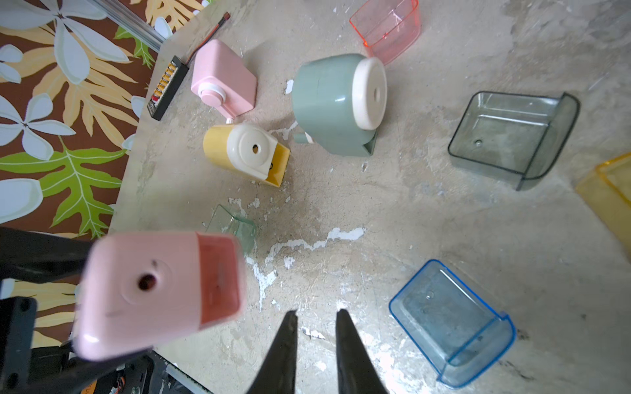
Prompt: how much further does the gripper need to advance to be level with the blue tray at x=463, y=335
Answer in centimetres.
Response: 3.8 cm

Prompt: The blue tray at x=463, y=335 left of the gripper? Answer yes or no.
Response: no

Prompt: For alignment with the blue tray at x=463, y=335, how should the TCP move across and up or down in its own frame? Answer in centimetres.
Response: right 10.6 cm, down 6.6 cm

